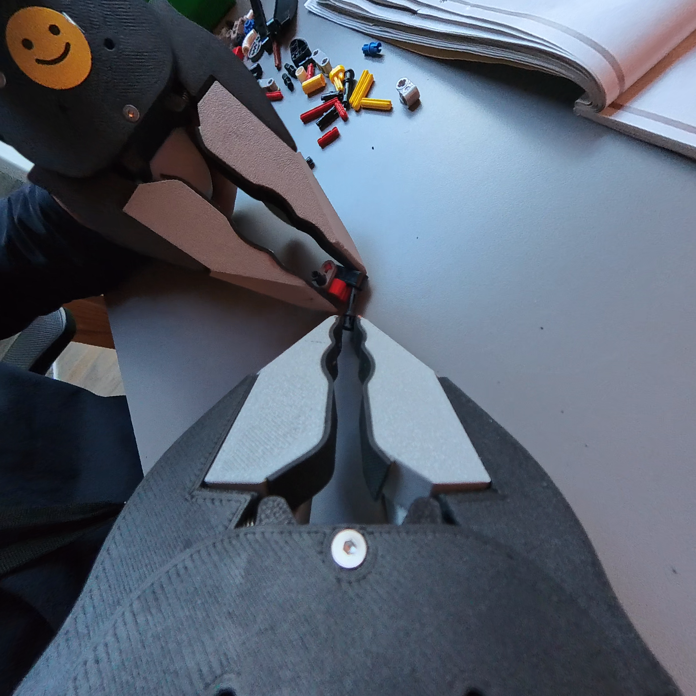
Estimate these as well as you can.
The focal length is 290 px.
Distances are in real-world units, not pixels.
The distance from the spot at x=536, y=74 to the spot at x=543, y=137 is 3.7 cm.
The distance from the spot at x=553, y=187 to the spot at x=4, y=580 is 37.9 cm.
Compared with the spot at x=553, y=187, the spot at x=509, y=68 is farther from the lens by 2.2 cm.
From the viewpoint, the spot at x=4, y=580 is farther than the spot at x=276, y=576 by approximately 13.8 cm.
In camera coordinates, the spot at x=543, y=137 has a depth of 13.2 cm.
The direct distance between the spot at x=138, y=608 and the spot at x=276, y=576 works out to 2.0 cm.
